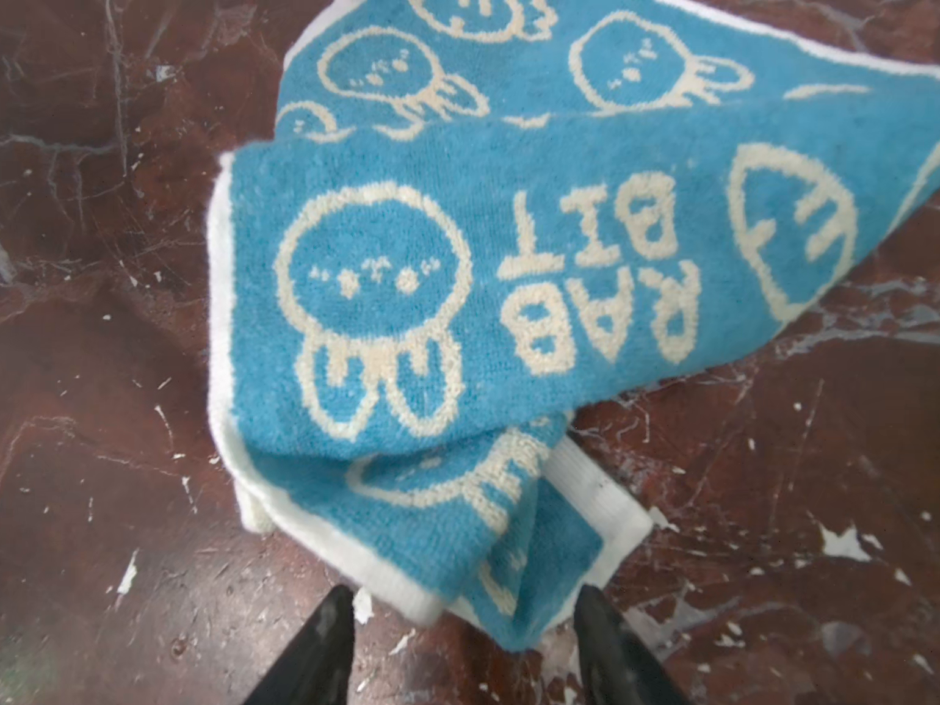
* **the blue rabbit towel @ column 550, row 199 side relative to gripper (left/right):** right
* **gripper advance to level with the blue rabbit towel:** 58 millimeters
* **the blue rabbit towel vertical alignment error from the gripper axis, hand camera:** 75 millimeters up
